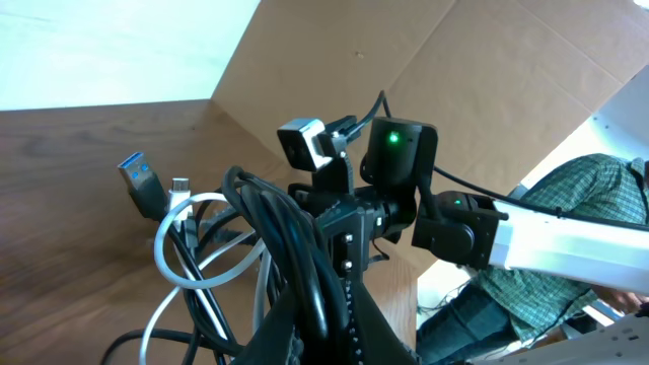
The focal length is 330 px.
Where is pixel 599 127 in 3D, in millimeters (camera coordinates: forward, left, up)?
(2849, -2386, 486)

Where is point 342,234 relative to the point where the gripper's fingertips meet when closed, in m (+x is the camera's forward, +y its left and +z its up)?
(0.145, -0.012, -0.004)

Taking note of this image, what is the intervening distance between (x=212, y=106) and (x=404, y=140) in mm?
785

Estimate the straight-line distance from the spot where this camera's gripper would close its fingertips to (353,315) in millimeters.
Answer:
24

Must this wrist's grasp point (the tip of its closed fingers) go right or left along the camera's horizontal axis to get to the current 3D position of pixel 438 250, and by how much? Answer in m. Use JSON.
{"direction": "right", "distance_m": 0.109}

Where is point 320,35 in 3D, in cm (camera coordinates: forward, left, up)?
(84.8, 1.5, 37.9)

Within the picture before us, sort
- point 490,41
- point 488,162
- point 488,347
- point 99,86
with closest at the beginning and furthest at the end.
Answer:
point 99,86, point 490,41, point 488,162, point 488,347

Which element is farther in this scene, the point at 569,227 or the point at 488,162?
the point at 488,162

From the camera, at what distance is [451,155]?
0.850 metres

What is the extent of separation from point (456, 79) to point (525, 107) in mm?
174

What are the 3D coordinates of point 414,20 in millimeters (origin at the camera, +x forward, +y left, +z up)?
(783, -209, 387)

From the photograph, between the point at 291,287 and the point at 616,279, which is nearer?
the point at 291,287

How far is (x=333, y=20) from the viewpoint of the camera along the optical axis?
0.829 meters

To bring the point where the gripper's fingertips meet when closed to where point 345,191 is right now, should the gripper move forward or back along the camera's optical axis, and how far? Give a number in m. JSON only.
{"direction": "forward", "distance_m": 0.202}

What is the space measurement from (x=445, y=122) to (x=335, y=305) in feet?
2.730

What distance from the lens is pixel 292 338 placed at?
6.4cm

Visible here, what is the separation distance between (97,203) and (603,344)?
66.0 centimetres

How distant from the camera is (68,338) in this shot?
33.3cm

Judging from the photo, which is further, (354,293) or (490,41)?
(490,41)

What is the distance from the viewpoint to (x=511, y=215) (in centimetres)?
32.3

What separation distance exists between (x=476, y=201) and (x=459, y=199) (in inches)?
0.64

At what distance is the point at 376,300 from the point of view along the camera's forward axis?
730mm

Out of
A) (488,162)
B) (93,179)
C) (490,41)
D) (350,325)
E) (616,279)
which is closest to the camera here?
(350,325)

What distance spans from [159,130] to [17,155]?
27.7cm

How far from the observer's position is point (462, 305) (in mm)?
1104

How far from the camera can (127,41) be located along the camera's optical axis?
605 millimetres

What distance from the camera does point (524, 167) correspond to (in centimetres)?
81.2
